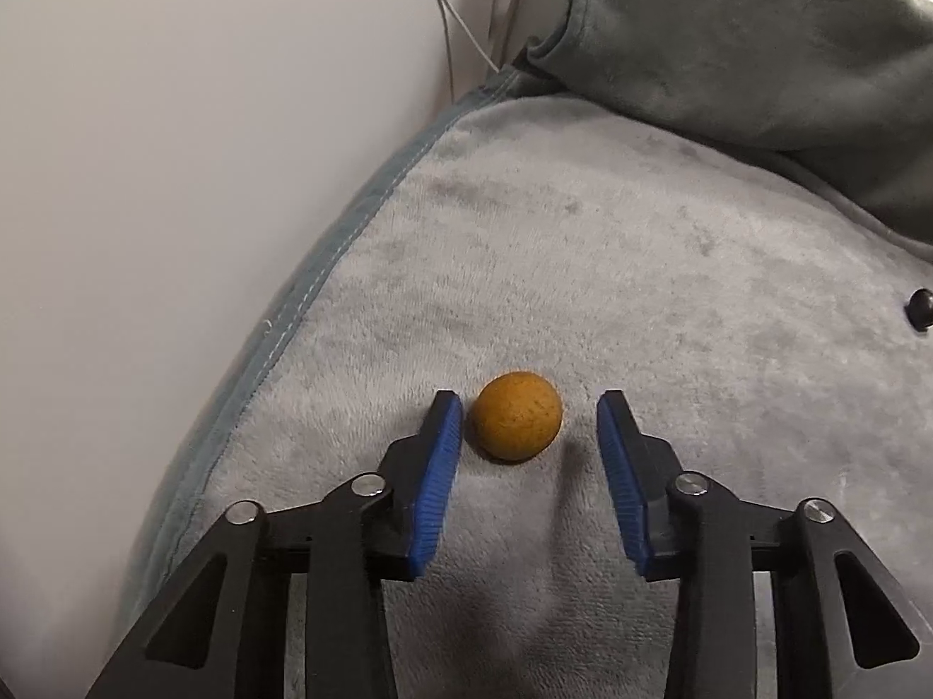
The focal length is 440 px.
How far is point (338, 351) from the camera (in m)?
0.131
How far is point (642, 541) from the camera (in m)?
0.065
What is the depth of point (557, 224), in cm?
19.0
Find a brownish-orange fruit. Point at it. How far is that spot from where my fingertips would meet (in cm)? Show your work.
Where the fingertips would meet: at (530, 403), depth ≈ 13.1 cm
Brownish-orange fruit: at (516, 415), depth ≈ 11.3 cm
Forward = object depth - fingertip depth = 11.3 - 13.1 = -1.8 cm
Right of the fingertips ≈ -0.4 cm
Down from the fingertips ≈ -0.1 cm
Total distance = √(forward² + right² + down²) = √((-1.8)² + (-0.4)² + (-0.1)²) = 1.8 cm
